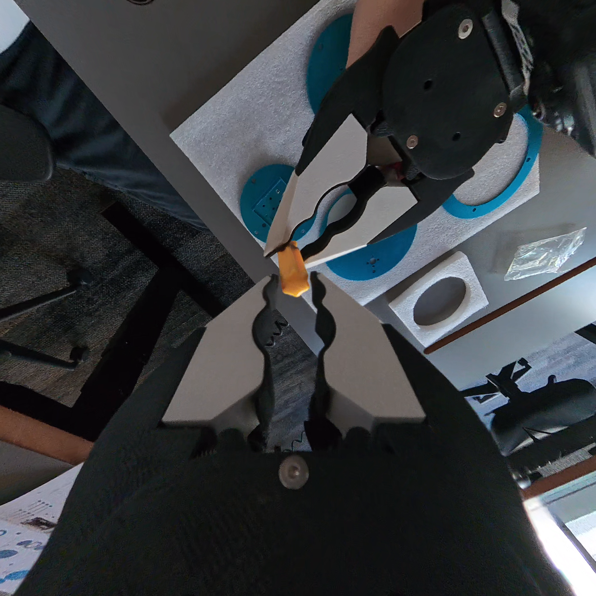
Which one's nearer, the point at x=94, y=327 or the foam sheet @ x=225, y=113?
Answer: The foam sheet @ x=225, y=113
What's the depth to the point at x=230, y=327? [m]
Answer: Around 0.094 m
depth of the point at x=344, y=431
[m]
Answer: Around 0.073 m
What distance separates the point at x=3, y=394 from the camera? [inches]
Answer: Around 12.0 in
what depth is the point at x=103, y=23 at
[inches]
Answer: Around 6.9 in
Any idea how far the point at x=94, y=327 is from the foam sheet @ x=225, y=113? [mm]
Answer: Around 1199 mm
